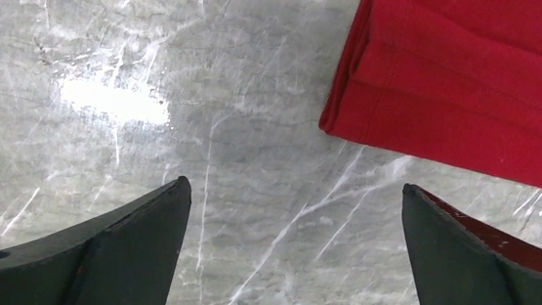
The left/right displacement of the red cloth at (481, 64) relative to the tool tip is 3.8 inches right.
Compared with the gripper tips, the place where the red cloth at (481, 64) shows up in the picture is higher.
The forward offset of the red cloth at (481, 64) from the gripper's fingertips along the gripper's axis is 3.3 inches.
